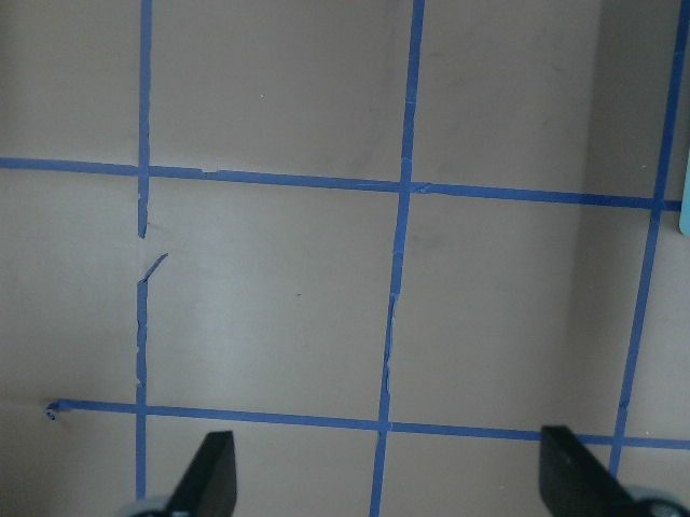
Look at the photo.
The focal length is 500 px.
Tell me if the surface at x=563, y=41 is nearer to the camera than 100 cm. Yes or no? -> Yes
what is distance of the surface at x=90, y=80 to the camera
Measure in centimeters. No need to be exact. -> Around 46 cm
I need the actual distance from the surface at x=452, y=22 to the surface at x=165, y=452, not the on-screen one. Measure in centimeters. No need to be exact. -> Around 50 cm
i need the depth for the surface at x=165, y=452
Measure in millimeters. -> Around 513 mm
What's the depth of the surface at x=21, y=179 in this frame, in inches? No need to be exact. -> Around 18 in
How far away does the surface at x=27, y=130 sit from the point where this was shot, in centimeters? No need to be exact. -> Around 46 cm
